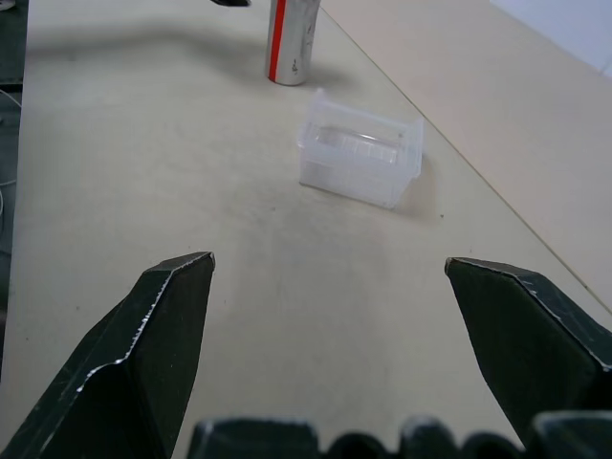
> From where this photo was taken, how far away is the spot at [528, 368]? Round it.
I'd say 7 cm.
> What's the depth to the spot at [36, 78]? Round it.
I'd estimate 34 cm.
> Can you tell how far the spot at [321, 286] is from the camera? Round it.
The spot at [321, 286] sits about 24 cm away.
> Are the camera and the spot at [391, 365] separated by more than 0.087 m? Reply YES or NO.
YES
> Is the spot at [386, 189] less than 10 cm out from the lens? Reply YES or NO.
NO
